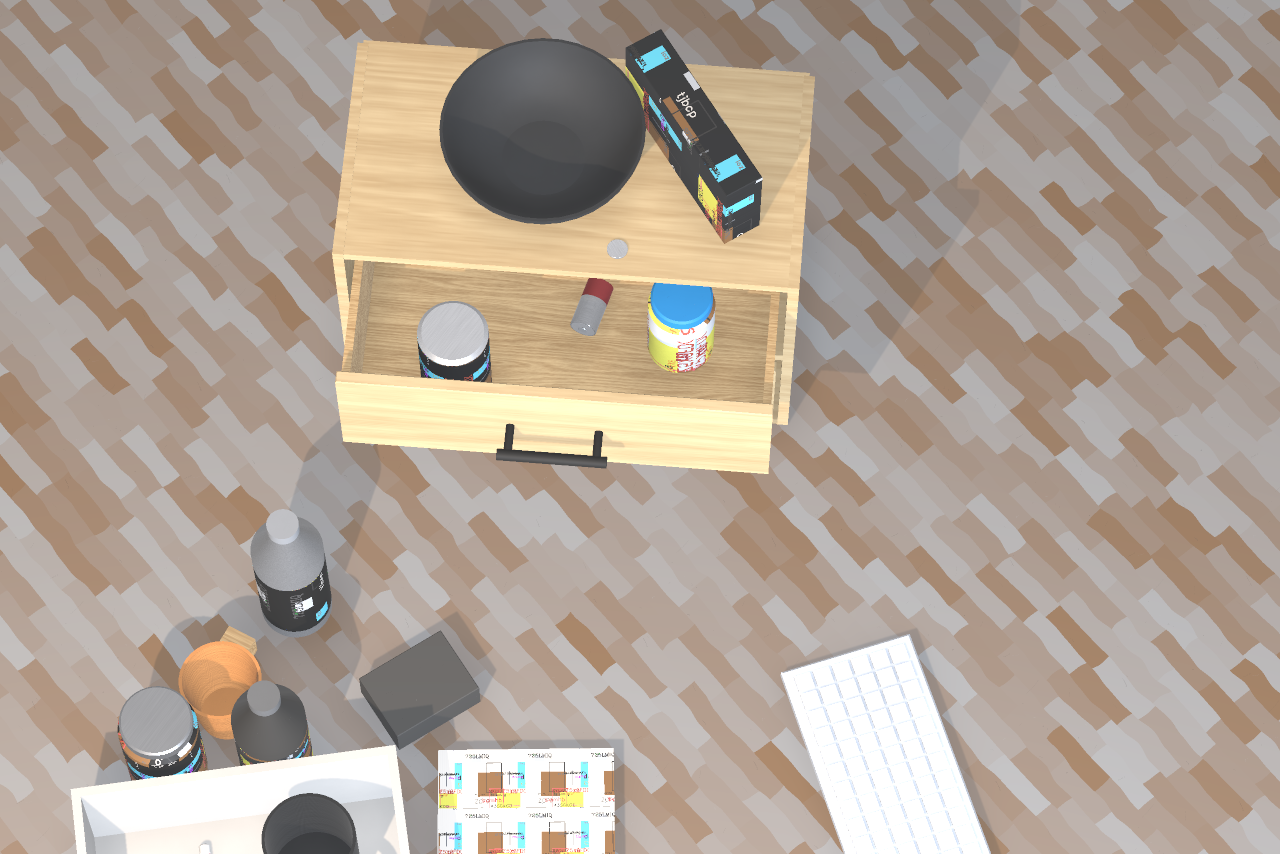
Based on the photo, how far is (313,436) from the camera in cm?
437.5

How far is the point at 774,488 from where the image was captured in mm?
4355

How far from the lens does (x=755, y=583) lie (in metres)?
4.32

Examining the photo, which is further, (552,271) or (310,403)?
(310,403)

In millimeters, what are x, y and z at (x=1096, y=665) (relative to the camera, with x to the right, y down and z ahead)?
(437, 228, 4282)

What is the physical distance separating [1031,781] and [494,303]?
2.238 feet

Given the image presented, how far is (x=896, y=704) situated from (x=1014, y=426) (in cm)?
32.0

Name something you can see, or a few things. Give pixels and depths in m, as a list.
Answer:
- can [454,343]: 4.103 m
- bottle [291,574]: 4.156 m

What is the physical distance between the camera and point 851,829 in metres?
4.20

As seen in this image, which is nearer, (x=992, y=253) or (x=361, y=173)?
(x=361, y=173)

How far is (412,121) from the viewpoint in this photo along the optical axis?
416.9cm

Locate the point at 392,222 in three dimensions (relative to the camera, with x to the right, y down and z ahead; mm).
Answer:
(-228, -189, 4126)

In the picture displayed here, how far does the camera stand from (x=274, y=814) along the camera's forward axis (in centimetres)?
410.7

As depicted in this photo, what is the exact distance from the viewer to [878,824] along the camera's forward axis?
4.20 m

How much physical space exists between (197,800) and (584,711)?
1.252 ft

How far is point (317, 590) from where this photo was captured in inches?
165.82

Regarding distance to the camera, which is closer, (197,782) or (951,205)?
(197,782)

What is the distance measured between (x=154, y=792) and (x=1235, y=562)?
3.492 feet
